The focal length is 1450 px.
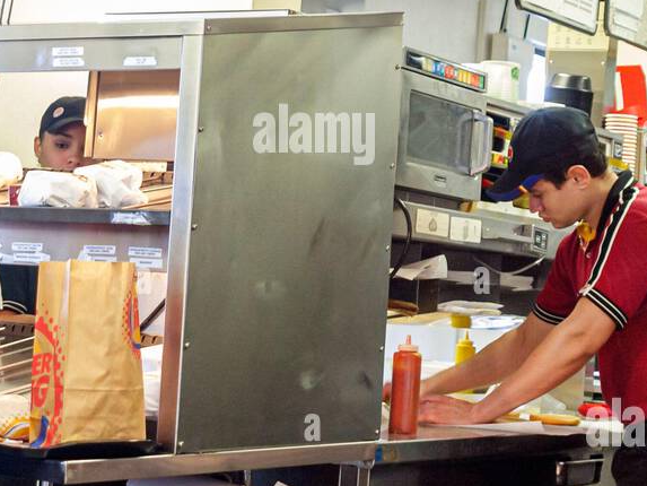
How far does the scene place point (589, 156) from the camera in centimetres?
382

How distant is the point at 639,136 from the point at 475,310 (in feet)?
6.63

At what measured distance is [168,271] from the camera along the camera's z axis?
286 cm

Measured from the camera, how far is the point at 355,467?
327 centimetres

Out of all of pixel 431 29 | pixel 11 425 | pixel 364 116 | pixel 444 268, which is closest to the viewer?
pixel 11 425

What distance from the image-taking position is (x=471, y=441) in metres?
3.62

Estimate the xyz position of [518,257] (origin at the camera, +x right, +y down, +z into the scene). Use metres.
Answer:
(0.67, 0.05, 5.03)

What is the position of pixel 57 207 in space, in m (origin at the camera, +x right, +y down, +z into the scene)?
(-0.56, -0.08, 3.08)

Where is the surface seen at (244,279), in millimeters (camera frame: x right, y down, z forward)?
(-162, 75, 2981)

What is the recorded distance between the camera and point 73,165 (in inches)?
161

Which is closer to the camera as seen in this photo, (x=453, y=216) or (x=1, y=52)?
(x=1, y=52)

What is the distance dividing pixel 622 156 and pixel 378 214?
10.3 ft

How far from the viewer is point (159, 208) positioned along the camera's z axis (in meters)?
2.99

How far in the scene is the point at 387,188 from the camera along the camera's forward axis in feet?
10.7

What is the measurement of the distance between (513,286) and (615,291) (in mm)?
1298

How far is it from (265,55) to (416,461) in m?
1.07

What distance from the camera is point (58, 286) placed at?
8.73 feet

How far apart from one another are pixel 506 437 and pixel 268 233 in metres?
1.08

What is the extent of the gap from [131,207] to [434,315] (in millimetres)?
1948

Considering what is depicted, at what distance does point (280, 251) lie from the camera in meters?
3.07

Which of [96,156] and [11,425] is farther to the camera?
[96,156]

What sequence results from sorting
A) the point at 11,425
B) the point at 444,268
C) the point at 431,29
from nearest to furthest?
the point at 11,425 < the point at 444,268 < the point at 431,29

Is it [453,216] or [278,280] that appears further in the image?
[453,216]
